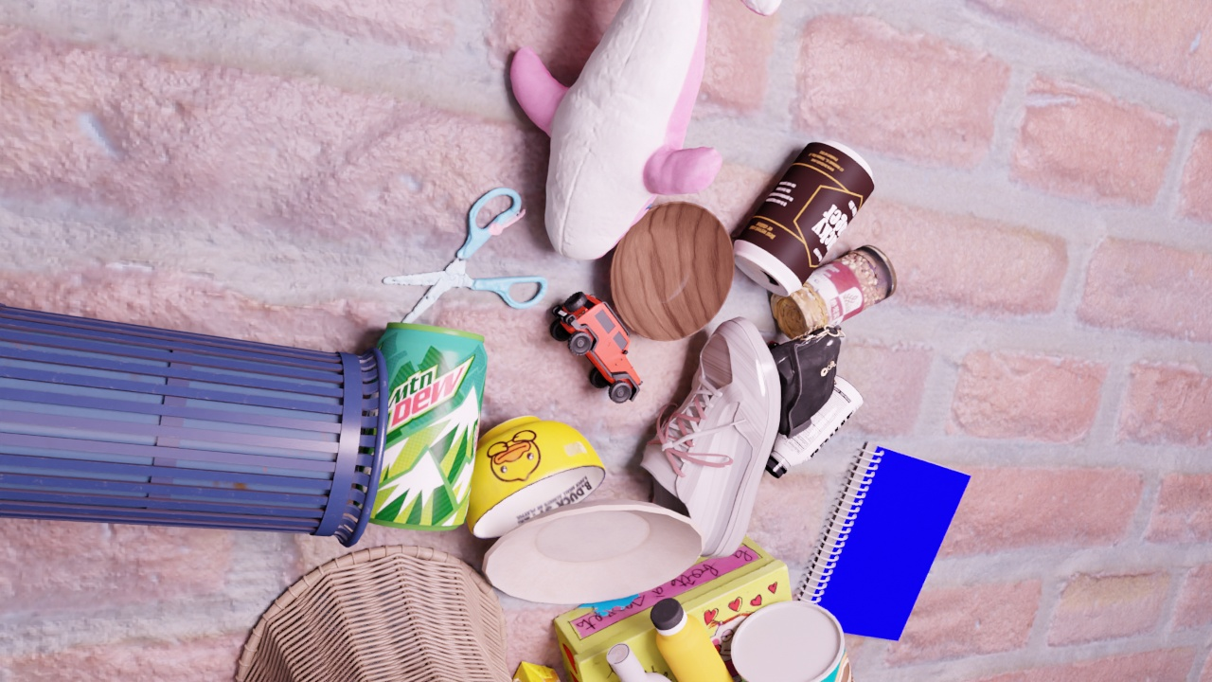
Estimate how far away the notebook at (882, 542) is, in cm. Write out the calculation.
Opposite edges: (919, 459), (843, 631)
Real span across the line of sight ≈ 20.7 cm
Apparent span = sqrt((919 - 843)^2 + (631 - 459)^2) = 188 px
Focal length ≈ 870 px
Depth = focal length * real span / apparent span = 870 * 20.7 / 188 = 95.8 cm
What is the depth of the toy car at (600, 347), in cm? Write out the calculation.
Opposite edges: (558, 304), (635, 397)
Real span across the line of sight ≈ 10.1 cm
Apparent span = sqrt((635 - 558)^2 + (397 - 304)^2) = 121 px
Depth = focal length * real span / apparent span = 870 * 10.1 / 121 = 72.6 cm
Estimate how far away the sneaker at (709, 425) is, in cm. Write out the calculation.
Opposite edges: (766, 343), (701, 554)
Real span across the line of sight ≈ 19.5 cm
Apparent span = sqrt((766 - 701)^2 + (554 - 343)^2) = 221 px
Depth = focal length * real span / apparent span = 870 * 19.5 / 221 = 76.8 cm
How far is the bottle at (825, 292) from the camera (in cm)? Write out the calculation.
Opposite edges: (776, 325), (890, 262)
Real span across the line of sight ≈ 12.2 cm
Apparent span = sqrt((890 - 776)^2 + (325 - 262)^2) = 130 px
Depth = focal length * real span / apparent span = 870 * 12.2 / 130 = 81.6 cm
